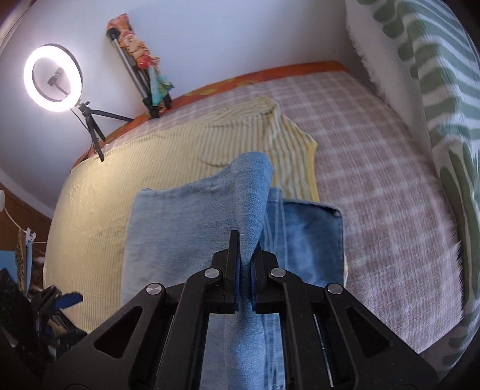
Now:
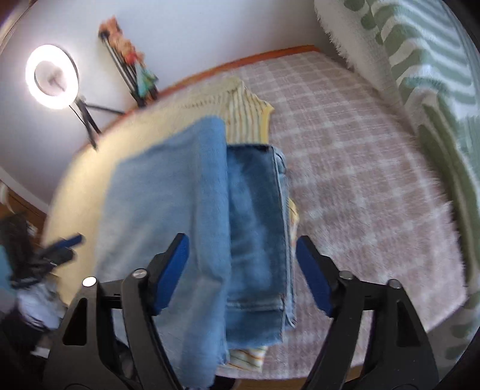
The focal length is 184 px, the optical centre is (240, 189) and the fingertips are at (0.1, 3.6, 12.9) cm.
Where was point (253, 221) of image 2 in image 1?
[313, 277]
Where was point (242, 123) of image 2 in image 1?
[285, 159]
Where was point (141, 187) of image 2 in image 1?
[173, 230]
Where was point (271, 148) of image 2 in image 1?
[338, 212]
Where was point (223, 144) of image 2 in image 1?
[278, 194]
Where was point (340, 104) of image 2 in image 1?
[377, 143]
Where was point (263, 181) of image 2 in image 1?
[327, 243]
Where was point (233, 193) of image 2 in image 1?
[293, 252]
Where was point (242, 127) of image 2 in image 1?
[286, 164]
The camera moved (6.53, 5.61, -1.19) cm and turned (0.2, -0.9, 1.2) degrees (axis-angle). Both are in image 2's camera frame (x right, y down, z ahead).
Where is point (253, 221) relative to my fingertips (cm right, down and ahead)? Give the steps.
In image 1: (313, 277)
Lens distortion: too large to triangulate
Depth by eye ≈ 16.8 cm
Right of the camera = (x - centre x) * depth / focal length = (253 - 240) * 16.8 / 184 = 1.2 cm
Down from the camera = (y - centre y) * depth / focal length = (221 - 189) * 16.8 / 184 = 2.9 cm
Offset = (right, down, depth) - fingertips = (1.2, 2.9, 16.8) - (0.1, 3.6, 12.9) = (1.1, -0.7, 3.9) cm
Would closing now pinch that exact spot? no
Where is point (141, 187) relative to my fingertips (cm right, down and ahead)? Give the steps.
In image 1: (173, 230)
Lens distortion: significant, but it mostly cancels in the depth
Corrected for the turn = (173, 230) rotated by (-0.2, 0.9, -1.2) degrees = (177, 232)
Shift in y = 232 - 187 = 45 px
Pixels from centre = 232 - 189 = 43 px
Depth = (focal length * move down - pixels from centre * move ahead) / shift = (184 * 5.61 - 43 * (-1.19)) / 45 = (1032.24 - (-51.17)) / 45 = 1083.41 / 45 = 24.1 cm
Right of the camera ≈ -14.6 cm
Down from the camera ≈ -0.3 cm
Offset = (right, down, depth) - fingertips = (-14.6, -0.3, 24.1) - (0.1, 3.6, 12.9) = (-14.7, -3.9, 11.2) cm
Would closing now pinch that exact spot? no
